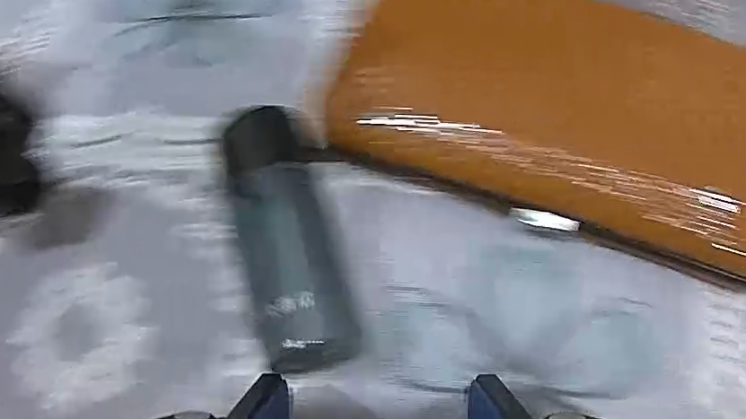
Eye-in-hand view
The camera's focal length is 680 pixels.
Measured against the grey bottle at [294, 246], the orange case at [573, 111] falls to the right in the image.
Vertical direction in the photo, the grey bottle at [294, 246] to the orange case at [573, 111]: up.
